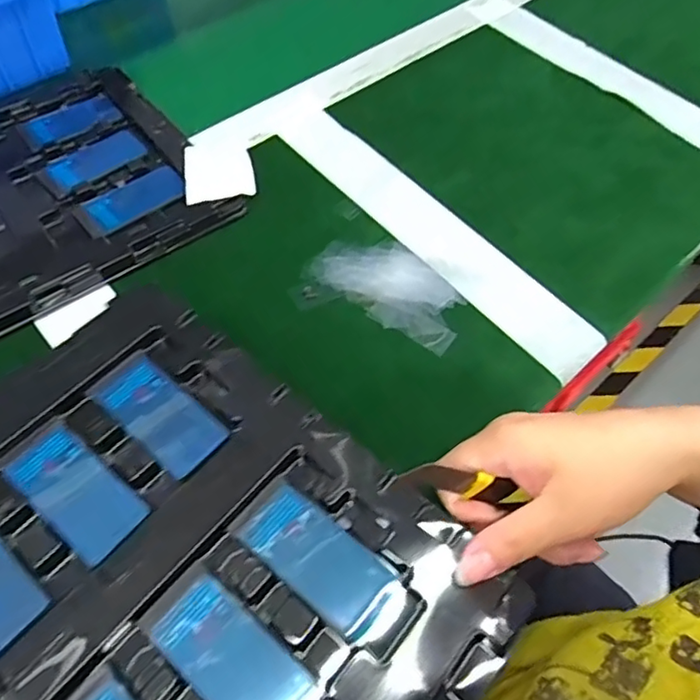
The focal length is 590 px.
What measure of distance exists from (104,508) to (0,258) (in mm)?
212

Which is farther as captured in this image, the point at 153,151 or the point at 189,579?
the point at 153,151

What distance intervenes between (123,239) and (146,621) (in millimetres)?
253

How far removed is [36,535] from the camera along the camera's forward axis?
28.4 centimetres

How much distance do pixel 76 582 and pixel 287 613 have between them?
0.326ft

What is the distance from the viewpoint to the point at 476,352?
0.403 m

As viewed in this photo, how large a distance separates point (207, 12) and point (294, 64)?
17.2 cm

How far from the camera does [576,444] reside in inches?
11.16

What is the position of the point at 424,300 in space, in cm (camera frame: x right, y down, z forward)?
(5.2, -3.5, 41.3)

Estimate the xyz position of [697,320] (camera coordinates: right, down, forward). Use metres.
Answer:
(0.803, -0.070, 1.389)

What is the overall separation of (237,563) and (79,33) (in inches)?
21.96

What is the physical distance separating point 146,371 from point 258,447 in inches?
3.14

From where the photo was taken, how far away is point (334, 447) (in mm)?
317

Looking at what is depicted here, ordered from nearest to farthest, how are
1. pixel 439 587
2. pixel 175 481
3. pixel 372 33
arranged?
pixel 439 587 → pixel 175 481 → pixel 372 33

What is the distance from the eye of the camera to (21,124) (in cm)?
47.0

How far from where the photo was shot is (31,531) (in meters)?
0.285

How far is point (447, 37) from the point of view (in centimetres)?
55.4

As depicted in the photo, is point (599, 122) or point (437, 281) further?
point (599, 122)

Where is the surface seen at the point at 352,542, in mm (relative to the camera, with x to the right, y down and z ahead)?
(1, 92, 288)

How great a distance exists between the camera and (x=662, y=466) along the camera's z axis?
0.914ft

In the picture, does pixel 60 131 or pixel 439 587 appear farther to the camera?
pixel 60 131

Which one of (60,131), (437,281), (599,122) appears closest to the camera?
(437,281)

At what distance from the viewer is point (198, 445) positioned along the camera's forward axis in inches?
12.21
